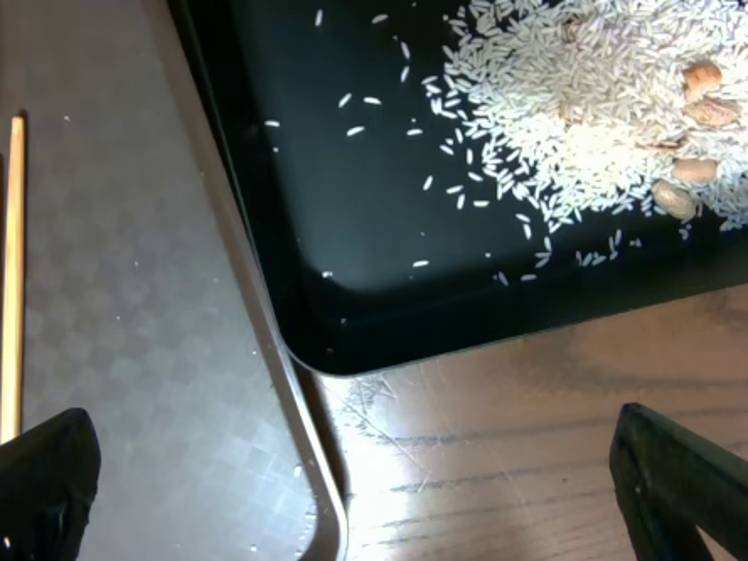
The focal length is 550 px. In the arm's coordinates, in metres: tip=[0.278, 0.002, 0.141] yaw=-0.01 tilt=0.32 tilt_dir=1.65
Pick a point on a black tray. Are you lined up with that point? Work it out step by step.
Black tray: at (342, 218)
Going straight down, the gripper lands at: (354, 296)
Gap right in the image ~ -0.005 m
Gap up in the image ~ 0.035 m
Image right, in the arm's axes = (cos(yaw), sin(yaw)) = (cos(-0.01), sin(-0.01)) = (1.000, -0.010)
Image up, in the arm's axes = (-sin(yaw), cos(yaw)) = (0.010, 1.000)
Move = gap right * image right + gap up * image up = -0.005 * (1.000, -0.010) + 0.035 * (0.010, 1.000) = (-0.005, 0.035) m
Target = tip + move = (0.278, 0.002) + (-0.005, 0.035) = (0.273, 0.037) m
Distance to move = sqrt((-0.005)**2 + 0.035**2) = 0.035 m
Lined up (within 0.02 m)? 0.035 >= 0.02, so no
